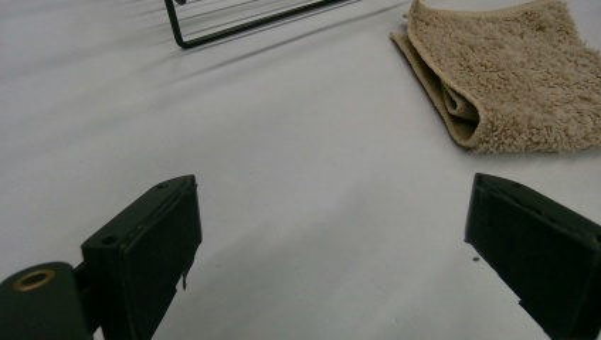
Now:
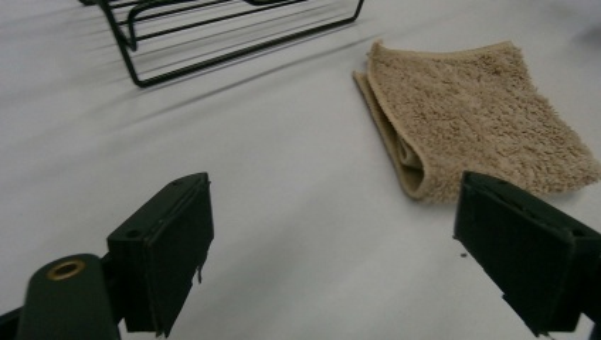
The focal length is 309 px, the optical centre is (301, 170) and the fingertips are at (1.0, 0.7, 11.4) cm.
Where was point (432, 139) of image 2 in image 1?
[482, 89]
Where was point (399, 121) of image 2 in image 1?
[445, 73]
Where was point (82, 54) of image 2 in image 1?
[126, 20]
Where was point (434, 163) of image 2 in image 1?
[489, 108]
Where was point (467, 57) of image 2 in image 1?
[508, 14]
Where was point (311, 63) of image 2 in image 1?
[347, 26]
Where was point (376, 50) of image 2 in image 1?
[416, 7]
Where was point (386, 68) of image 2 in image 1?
[425, 27]
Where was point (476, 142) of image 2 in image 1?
[528, 91]
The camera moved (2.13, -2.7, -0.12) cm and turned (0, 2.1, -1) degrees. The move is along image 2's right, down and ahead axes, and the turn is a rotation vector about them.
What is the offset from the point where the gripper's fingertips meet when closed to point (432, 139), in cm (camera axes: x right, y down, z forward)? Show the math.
Match in image 1: (482, 89)
Lens distortion: small
Without the rotation = (482, 89) rotated by (0, -2.1, 1) degrees = (468, 94)
Disparity in y = 94 - 139 = -45 px
Pixels from centre = 94 - 170 = -76 px
Depth = (focal length * move down - pixels from centre * move ahead) / disparity = (309 * (-2.7) - (-76) * (-0.12)) / (-45) = (-834.3 - 9.12) / (-45) = -843.42 / (-45) = 18.7 cm
Right of the camera = (x - centre x) * depth / focal length = (432 - 301) * 18.7 / 309 = 7.9 cm
Down from the camera = (y - centre y) * depth / focal length = (139 - 170) * 18.7 / 309 = -1.9 cm
Offset = (right, down, depth) - fingertips = (7.9, -1.9, 18.7) - (1.0, 0.7, 11.4) = (6.9, -2.6, 7.3) cm
Between the fingers? no
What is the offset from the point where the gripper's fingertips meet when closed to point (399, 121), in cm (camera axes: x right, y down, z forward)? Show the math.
Match in image 1: (445, 73)
Lens distortion: small
Without the rotation = (445, 73) rotated by (0, -2.1, 1) degrees = (433, 77)
Disparity in y = 77 - 121 = -44 px
Pixels from centre = 77 - 170 = -93 px
Depth = (focal length * move down - pixels from centre * move ahead) / disparity = (309 * (-2.7) - (-93) * (-0.12)) / (-44) = (-834.3 - 11.16) / (-44) = -845.46 / (-44) = 19.2 cm
Right of the camera = (x - centre x) * depth / focal length = (399 - 301) * 19.2 / 309 = 6.1 cm
Down from the camera = (y - centre y) * depth / focal length = (121 - 170) * 19.2 / 309 = -3.0 cm
Offset = (right, down, depth) - fingertips = (6.1, -3.0, 19.2) - (1.0, 0.7, 11.4) = (5.1, -3.7, 7.8) cm
Between the fingers? no
